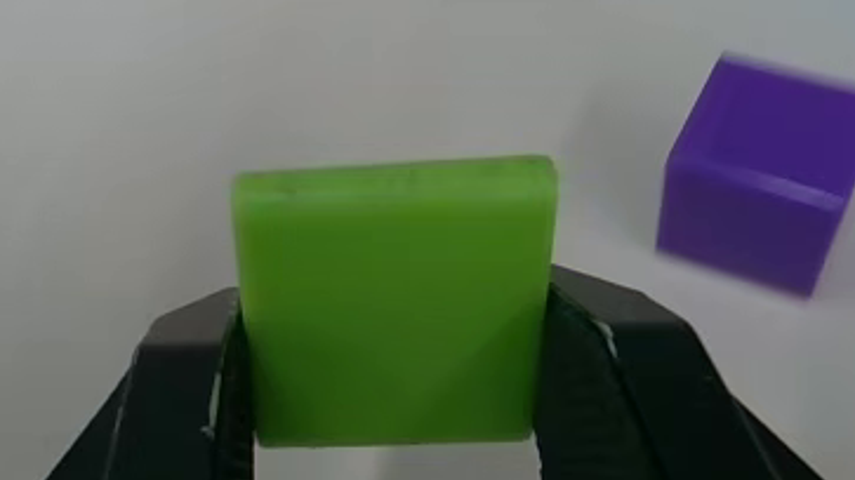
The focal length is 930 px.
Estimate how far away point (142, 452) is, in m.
0.067
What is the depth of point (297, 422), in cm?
9.3
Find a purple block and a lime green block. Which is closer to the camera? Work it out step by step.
Purple block: pixel (771, 149), depth ≈ 15.9 cm
Lime green block: pixel (394, 281), depth ≈ 8.5 cm
Depths: 8.5 < 15.9
Closer: lime green block
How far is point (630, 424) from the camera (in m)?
0.068
